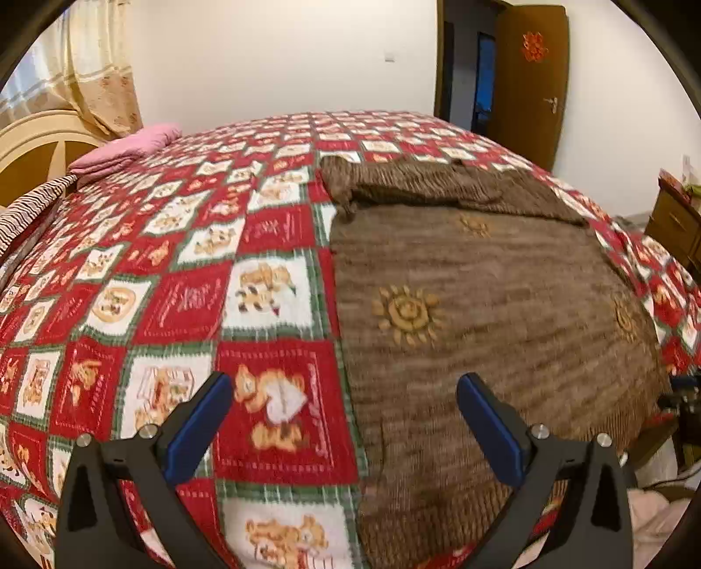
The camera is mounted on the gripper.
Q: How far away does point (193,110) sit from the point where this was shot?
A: 146.9 centimeters
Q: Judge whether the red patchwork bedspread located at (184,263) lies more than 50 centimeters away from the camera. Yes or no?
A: No
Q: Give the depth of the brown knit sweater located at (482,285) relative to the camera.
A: 21.0 centimeters
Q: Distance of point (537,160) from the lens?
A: 172.7 centimeters
